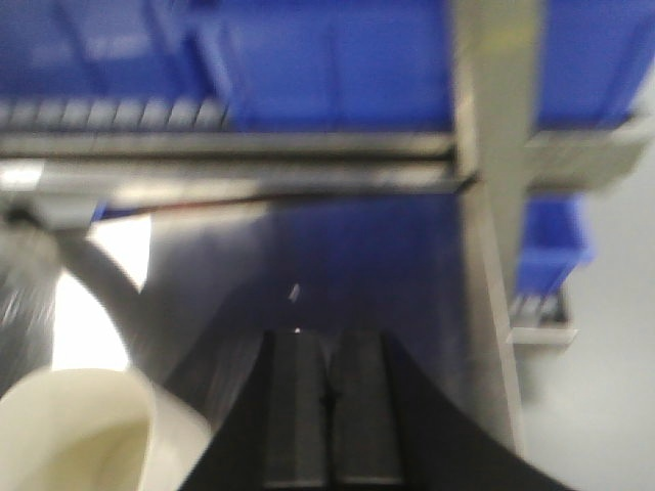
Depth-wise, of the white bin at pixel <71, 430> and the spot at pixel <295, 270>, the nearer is the white bin at pixel <71, 430>.
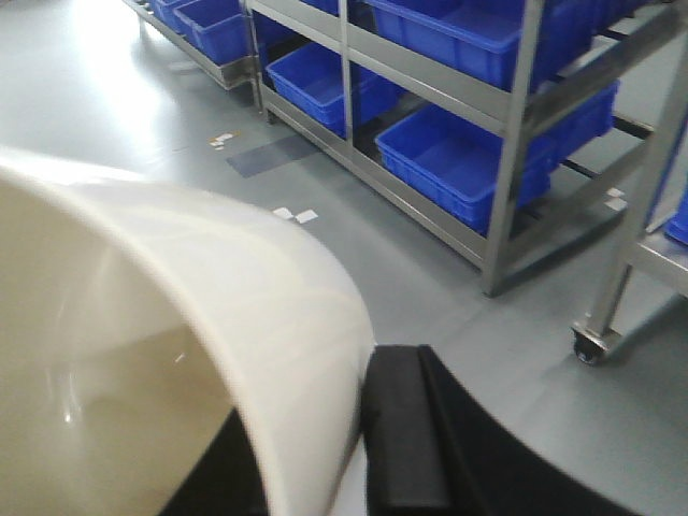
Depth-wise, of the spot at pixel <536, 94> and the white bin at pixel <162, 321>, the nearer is the white bin at pixel <162, 321>.
